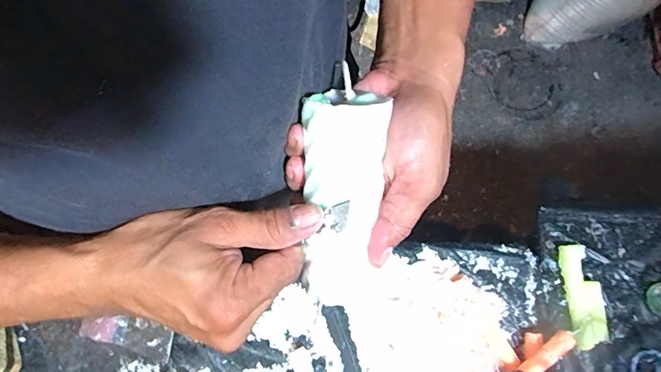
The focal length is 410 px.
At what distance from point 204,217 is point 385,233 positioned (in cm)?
11.0

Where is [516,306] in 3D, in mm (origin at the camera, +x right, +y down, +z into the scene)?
(237, 154, 526)

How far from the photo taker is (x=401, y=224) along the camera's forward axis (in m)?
0.257

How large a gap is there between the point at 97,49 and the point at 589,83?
5.163ft

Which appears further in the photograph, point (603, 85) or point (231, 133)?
point (603, 85)

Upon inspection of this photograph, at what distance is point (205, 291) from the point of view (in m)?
0.222

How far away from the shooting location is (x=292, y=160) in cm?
26.3

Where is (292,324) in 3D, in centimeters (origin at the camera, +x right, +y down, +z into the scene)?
(-4.8, 17.5, 52.0)

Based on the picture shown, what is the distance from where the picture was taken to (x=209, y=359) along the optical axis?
504 mm

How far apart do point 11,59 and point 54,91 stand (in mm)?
17

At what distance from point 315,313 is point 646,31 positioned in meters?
1.582

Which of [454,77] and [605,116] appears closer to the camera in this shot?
[454,77]

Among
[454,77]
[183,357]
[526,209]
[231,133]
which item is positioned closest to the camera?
[231,133]

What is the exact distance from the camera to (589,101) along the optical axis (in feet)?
4.516

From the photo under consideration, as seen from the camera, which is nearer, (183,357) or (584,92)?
(183,357)

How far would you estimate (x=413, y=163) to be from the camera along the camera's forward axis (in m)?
0.242

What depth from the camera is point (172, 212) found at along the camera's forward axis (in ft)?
0.807

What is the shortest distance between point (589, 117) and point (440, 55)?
1.373 meters

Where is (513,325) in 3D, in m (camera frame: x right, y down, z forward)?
(0.230, 0.176, 0.520)

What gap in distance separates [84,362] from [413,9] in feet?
1.762

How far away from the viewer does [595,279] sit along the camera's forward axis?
535 millimetres

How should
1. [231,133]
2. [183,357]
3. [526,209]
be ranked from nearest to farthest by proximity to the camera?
[231,133] < [183,357] < [526,209]

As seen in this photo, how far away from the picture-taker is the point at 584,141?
1.368m
